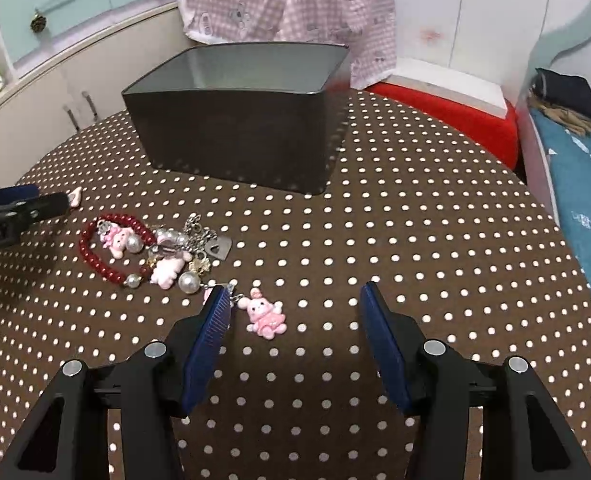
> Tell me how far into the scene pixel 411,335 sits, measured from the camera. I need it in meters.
0.085 m
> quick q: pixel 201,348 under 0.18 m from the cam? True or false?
true
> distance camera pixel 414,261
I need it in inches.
5.9 in
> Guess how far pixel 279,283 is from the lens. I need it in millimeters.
147 mm
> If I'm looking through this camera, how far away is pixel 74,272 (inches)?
6.1 in
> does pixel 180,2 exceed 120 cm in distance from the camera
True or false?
false
